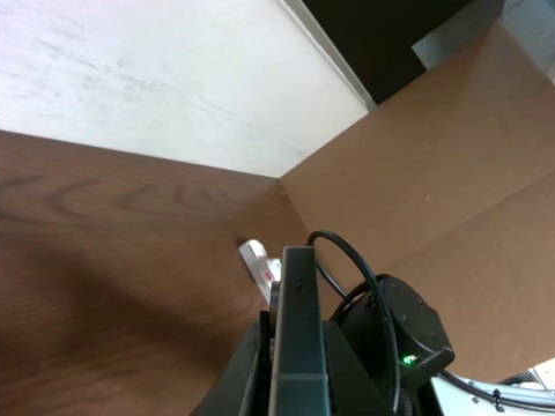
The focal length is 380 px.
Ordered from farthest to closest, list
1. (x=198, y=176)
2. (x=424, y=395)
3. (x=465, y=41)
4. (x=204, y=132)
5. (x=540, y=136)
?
(x=465, y=41)
(x=540, y=136)
(x=198, y=176)
(x=204, y=132)
(x=424, y=395)

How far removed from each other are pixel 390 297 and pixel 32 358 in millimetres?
350

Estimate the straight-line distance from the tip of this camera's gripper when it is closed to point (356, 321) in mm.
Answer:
165

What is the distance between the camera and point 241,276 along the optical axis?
0.749 metres

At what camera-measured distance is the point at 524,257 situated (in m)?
0.917

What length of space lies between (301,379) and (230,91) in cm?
65.5

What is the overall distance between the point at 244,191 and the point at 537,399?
30.52 inches

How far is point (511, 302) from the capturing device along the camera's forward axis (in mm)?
930

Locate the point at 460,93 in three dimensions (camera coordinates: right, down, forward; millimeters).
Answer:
(500, -314, 987)

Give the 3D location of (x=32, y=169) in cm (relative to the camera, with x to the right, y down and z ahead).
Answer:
(-31.2, -5.0, 50.1)

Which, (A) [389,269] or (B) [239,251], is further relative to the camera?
(A) [389,269]

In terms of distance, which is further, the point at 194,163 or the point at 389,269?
the point at 389,269

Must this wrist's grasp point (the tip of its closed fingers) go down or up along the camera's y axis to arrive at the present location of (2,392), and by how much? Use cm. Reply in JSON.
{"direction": "down", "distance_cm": 12.8}

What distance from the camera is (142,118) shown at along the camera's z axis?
2.028ft

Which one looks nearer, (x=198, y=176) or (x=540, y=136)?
(x=198, y=176)

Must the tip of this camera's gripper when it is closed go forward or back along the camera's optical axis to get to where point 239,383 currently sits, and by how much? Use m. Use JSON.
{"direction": "back", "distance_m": 0.030}

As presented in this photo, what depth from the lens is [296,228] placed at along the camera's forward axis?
1.148 metres

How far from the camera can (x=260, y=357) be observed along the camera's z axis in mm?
74

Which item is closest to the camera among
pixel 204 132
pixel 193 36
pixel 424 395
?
pixel 424 395

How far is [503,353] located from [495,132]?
580 millimetres

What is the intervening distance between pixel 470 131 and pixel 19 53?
97.2 cm

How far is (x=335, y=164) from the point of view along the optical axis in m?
1.164

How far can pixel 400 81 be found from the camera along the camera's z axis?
1.077m

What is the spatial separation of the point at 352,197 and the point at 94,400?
88.2 cm

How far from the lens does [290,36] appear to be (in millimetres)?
617

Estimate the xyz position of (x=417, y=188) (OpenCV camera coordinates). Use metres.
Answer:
(0.401, -0.054, 1.045)

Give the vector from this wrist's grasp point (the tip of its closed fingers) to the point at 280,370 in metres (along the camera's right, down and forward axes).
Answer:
(-0.005, -0.003, -0.025)
